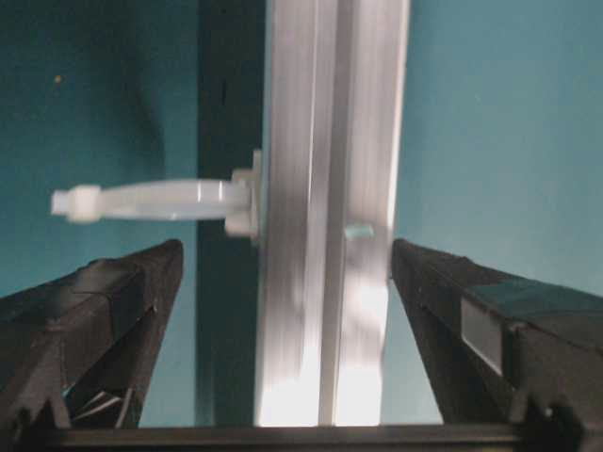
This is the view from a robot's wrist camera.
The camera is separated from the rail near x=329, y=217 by 5.3 inches.
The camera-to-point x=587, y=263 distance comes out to 7.7 inches.
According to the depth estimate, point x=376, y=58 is 5.0 inches from the camera.
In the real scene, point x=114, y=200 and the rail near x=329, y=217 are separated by 2.0 inches, point to point.
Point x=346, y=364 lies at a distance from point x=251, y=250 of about 2.5 inches.
